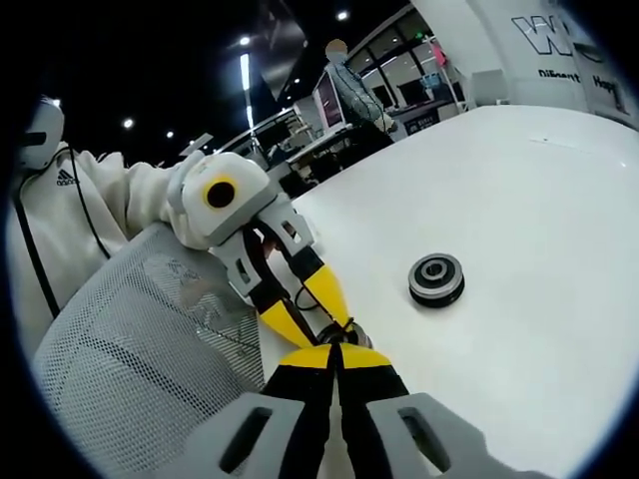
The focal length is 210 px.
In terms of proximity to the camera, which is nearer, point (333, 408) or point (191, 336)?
point (333, 408)

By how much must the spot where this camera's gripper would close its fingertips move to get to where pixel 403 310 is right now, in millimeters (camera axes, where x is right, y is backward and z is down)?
(53, -24, -11)

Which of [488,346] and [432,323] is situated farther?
[432,323]

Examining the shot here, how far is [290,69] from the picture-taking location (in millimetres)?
557

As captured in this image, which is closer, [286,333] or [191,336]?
[286,333]

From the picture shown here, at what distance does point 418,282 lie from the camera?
0.142m

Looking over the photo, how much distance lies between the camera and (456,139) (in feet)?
1.338

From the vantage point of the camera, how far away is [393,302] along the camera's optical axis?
0.160 m

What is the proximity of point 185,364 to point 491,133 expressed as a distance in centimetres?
68.5

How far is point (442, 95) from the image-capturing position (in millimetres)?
1710

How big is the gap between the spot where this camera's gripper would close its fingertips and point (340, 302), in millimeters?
26

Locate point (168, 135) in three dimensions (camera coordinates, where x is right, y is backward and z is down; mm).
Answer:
(-3143, -2829, -2152)

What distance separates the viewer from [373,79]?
10.618ft

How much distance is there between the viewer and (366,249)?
237 mm

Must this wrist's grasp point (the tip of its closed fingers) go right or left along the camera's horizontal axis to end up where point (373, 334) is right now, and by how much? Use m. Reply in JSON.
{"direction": "right", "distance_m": 0.030}

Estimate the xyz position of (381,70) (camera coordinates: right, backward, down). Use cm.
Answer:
(101.2, -291.7, -332.8)

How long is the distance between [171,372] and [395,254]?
0.788ft

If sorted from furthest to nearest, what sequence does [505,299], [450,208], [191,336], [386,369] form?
[450,208], [191,336], [505,299], [386,369]

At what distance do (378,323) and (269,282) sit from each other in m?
0.090

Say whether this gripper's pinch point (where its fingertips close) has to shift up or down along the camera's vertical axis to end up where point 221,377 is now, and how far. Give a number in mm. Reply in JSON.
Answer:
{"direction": "down", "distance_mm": 62}

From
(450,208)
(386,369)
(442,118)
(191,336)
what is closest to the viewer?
(386,369)

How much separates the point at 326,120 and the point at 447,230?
81.5cm

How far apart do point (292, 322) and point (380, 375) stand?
0.258 feet

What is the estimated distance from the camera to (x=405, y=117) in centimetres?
168.4

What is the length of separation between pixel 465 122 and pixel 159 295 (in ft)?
2.862

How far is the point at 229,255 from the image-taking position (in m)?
0.173

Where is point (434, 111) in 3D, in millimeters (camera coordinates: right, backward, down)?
(1106, -1681, -1395)
